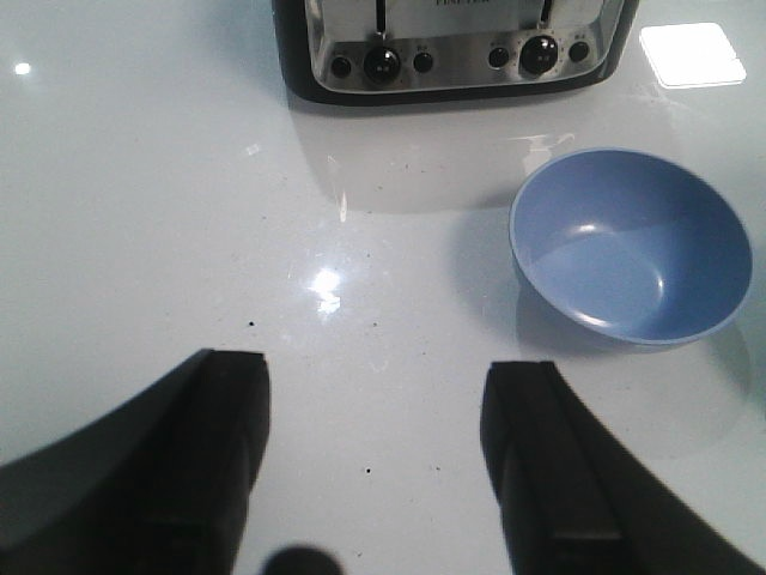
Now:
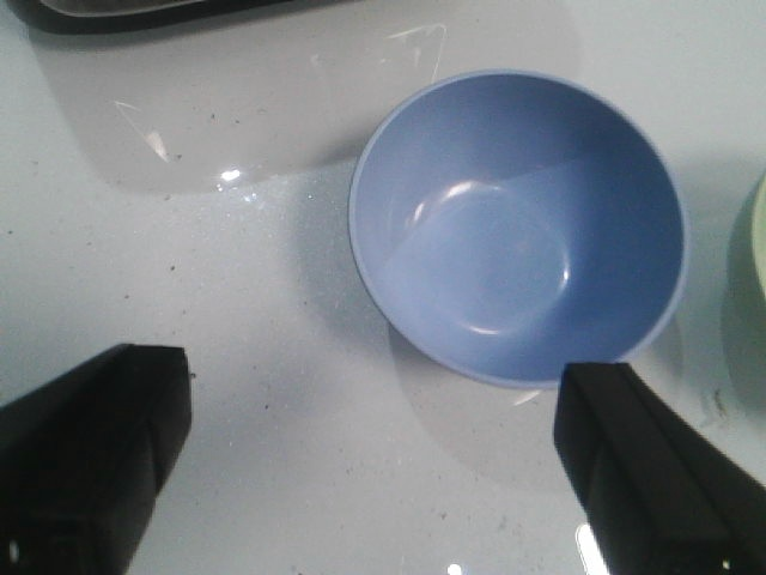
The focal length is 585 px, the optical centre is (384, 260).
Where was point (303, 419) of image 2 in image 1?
[449, 367]
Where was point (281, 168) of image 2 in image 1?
[449, 204]
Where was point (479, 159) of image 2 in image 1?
[596, 213]
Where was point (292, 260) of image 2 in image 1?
[451, 263]
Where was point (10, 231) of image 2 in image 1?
[263, 217]
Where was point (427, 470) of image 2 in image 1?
hidden
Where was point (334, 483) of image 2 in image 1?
[467, 414]
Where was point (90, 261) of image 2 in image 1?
[313, 243]
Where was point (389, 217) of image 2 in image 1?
[528, 239]
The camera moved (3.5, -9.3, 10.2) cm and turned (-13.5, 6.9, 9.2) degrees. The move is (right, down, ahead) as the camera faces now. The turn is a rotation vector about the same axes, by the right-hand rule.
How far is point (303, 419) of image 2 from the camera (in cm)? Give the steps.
Same point in image 1: (449, 367)
Lens distortion: small
Corrected for the turn = (449, 367) rotated by (13.5, -6.9, -9.2) degrees = (383, 222)
Parallax in y = 222 − 419 = -197 px
Pixels from centre = 222 − 260 = -38 px
Depth = (focal length × move down − pixels from centre × move ahead) ÷ parallax = (585 × (-9.3) − (-38) × 10.2) ÷ (-197) = (-5440.5 − (-387.6)) ÷ (-197) = -5052.9 ÷ (-197) = 25.6 cm
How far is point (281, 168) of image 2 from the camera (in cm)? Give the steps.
Same point in image 1: (449, 204)
Lens distortion: small
Corrected for the turn = (449, 204) rotated by (13.5, -6.9, -9.2) degrees = (358, 55)
Parallax in y = 55 − 168 = -113 px
Pixels from centre = 55 − 260 = -205 px
Depth = (focal length × move down − pixels from centre × move ahead) ÷ parallax = (585 × (-9.3) − (-205) × 10.2) ÷ (-113) = (-5440.5 − (-2091)) ÷ (-113) = -3349.5 ÷ (-113) = 29.6 cm
